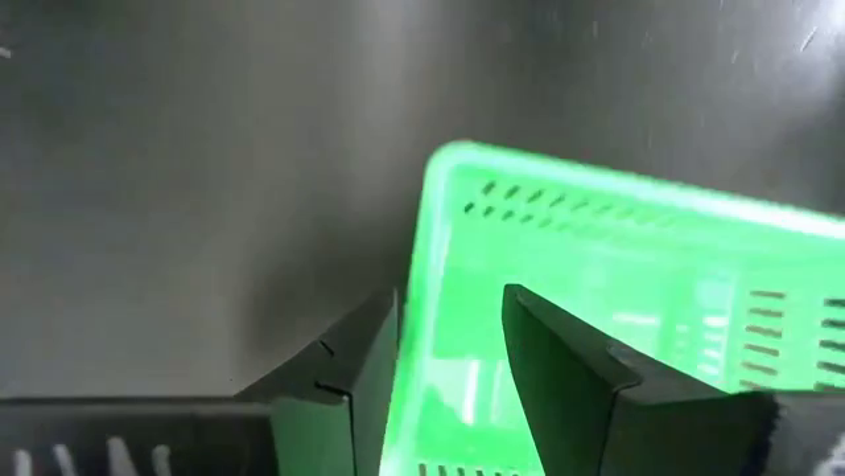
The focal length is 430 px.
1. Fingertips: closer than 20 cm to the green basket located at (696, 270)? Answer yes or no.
yes
